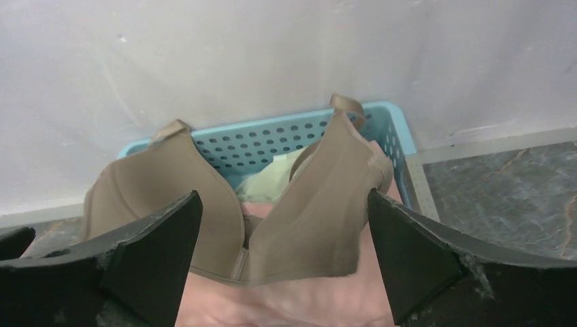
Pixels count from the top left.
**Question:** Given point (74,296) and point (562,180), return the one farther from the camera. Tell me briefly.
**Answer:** Farther: point (562,180)

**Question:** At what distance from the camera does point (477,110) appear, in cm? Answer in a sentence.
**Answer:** It's about 30.5 cm away.

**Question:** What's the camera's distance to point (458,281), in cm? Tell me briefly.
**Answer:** Estimated at 7.1 cm.

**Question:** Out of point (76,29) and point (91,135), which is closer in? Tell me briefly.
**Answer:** Closer: point (76,29)

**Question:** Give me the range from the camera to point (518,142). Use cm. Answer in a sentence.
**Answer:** I'd say 32.2 cm.

